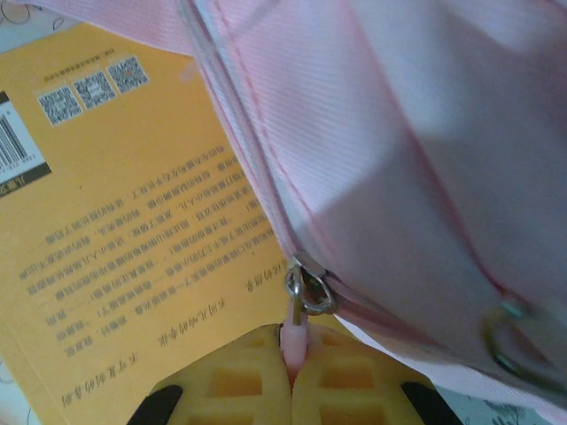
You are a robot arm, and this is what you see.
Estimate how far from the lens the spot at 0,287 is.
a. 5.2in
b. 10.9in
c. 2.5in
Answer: a
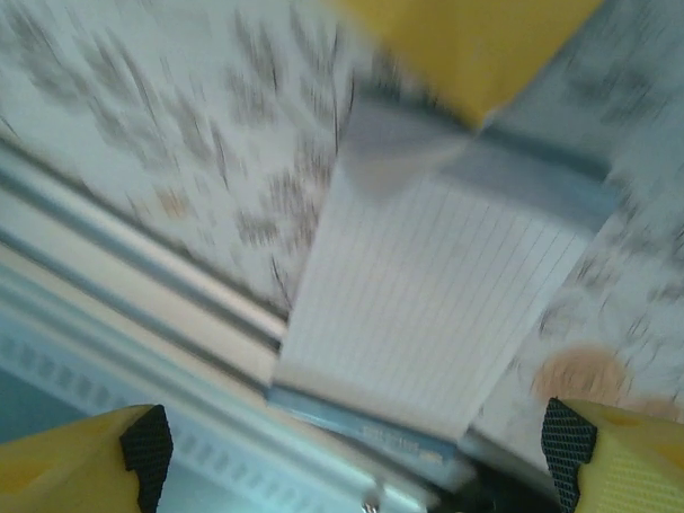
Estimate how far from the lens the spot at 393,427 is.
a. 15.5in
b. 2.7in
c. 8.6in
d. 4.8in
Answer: c
